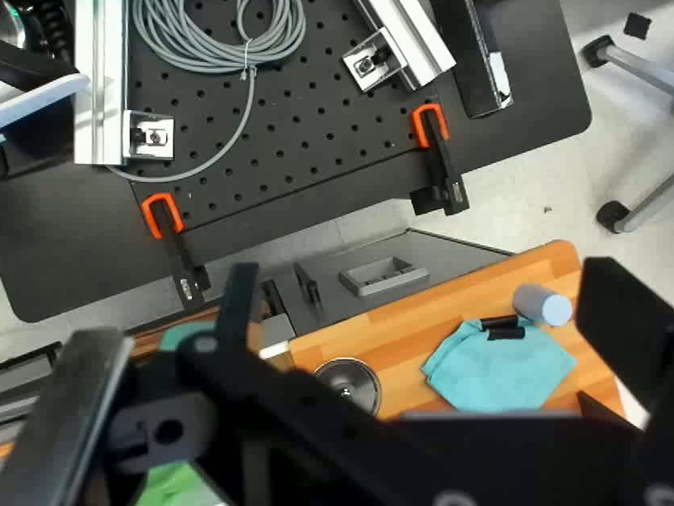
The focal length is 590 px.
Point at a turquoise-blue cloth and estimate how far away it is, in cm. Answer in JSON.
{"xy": [492, 376], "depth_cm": 76.9}
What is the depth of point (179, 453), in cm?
11.5
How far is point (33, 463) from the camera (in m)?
0.084
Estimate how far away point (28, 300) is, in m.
0.555
